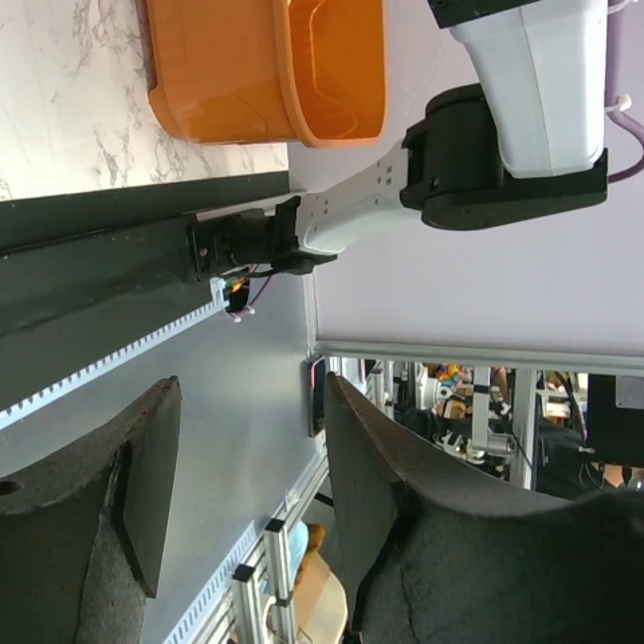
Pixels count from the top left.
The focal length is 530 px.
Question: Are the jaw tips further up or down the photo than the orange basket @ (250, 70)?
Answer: Down.

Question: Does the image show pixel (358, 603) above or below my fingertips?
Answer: Below.

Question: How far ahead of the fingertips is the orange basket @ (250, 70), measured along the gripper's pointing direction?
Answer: 39.7 centimeters.

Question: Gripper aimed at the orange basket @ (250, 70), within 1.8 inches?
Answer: no

